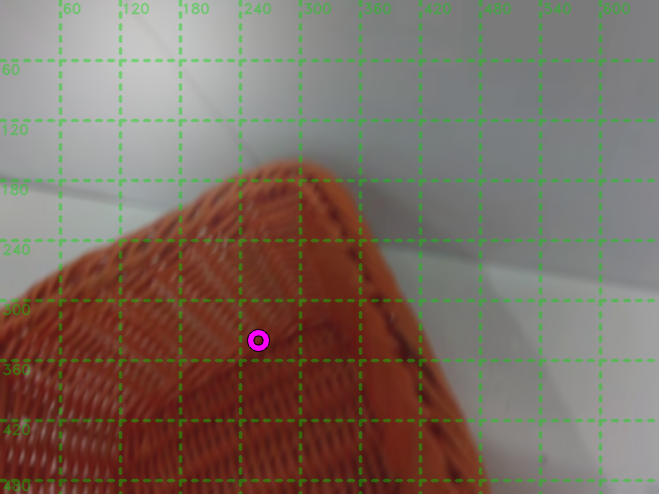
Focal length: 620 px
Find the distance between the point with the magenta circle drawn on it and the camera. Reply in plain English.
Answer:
The point with the magenta circle drawn on it appears at a camera distance of 42 cm.
